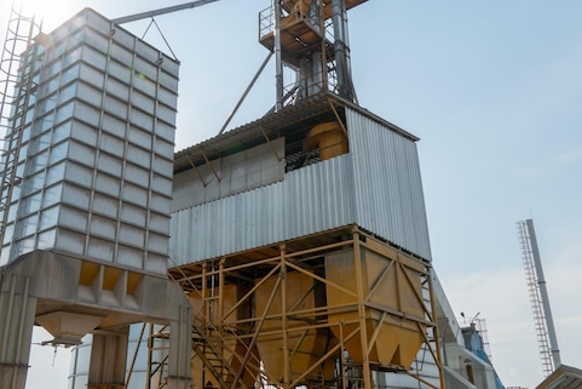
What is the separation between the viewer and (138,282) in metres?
13.9

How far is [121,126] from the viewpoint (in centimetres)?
1480

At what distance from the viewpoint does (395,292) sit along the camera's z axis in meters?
19.2

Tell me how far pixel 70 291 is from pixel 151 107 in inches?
233

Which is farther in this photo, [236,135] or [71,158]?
[236,135]

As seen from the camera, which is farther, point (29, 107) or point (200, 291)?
point (200, 291)

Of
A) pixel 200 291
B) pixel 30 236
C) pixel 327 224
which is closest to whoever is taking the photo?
pixel 30 236

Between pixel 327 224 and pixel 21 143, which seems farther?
pixel 327 224

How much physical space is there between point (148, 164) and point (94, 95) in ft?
7.47

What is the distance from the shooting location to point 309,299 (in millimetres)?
19883

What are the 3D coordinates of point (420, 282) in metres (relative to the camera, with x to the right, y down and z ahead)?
(4.81, 3.28, 21.13)

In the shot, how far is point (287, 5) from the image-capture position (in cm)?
3008

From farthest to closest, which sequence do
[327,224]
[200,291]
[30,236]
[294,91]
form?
1. [294,91]
2. [200,291]
3. [327,224]
4. [30,236]

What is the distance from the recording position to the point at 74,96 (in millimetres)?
13827

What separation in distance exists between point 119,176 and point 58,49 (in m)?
3.94

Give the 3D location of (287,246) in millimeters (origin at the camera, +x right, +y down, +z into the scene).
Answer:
(-132, 1811, 19580)

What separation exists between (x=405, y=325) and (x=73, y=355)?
1558 cm

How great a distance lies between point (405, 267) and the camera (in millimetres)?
20362

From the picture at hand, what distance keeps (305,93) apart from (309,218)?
11.3 metres

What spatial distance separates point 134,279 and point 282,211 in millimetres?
6983

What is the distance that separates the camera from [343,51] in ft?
90.2

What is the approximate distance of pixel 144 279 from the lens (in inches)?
553

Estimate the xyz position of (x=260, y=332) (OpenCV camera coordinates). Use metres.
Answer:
(-1.04, 4.72, 19.21)
